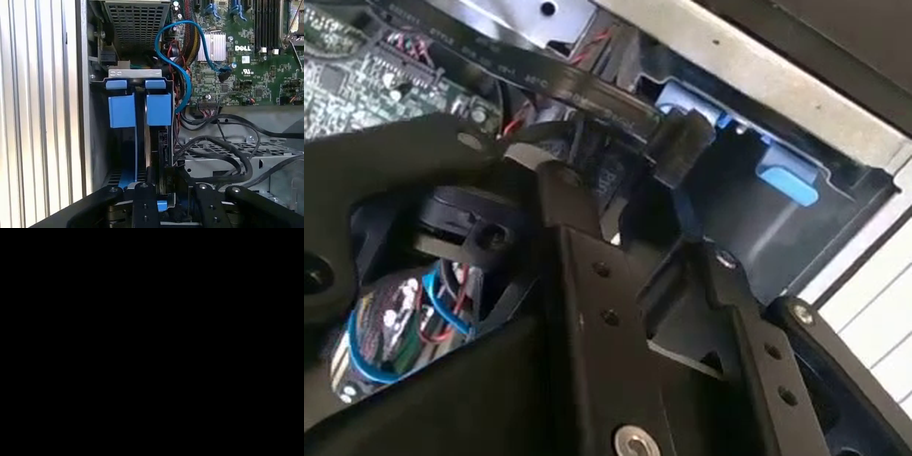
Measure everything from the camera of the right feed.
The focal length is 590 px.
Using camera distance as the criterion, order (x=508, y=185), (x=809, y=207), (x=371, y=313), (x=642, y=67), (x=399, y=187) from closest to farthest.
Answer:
1. (x=399, y=187)
2. (x=508, y=185)
3. (x=642, y=67)
4. (x=809, y=207)
5. (x=371, y=313)

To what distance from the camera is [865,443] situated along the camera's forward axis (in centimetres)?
10.1

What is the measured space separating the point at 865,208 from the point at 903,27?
0.158 feet

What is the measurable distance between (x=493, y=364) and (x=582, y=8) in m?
0.142

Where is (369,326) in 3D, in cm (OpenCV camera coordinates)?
(-11.5, 4.8, 28.3)

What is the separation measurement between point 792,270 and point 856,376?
6.3 cm

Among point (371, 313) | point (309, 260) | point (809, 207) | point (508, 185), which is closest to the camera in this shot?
point (309, 260)

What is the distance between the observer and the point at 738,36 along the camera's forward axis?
0.122 m

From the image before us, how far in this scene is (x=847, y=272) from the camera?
15.6cm

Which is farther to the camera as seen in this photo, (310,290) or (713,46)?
(713,46)

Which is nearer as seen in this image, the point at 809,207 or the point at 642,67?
the point at 642,67

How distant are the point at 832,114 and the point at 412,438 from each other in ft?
0.357

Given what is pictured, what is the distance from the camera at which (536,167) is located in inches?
4.63

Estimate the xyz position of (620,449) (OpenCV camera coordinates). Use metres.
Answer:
(0.001, 0.025, 0.067)

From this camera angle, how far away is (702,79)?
142 mm

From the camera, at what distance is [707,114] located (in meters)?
0.149

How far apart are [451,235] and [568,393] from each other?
0.156 ft

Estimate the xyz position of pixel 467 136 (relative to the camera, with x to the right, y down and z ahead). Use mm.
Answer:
(-27, -18, 112)

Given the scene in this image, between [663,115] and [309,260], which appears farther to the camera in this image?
[663,115]

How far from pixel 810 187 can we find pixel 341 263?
11.5 cm

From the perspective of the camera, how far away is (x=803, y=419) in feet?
0.285

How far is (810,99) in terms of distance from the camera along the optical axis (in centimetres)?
12.9

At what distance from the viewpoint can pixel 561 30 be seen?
0.193m
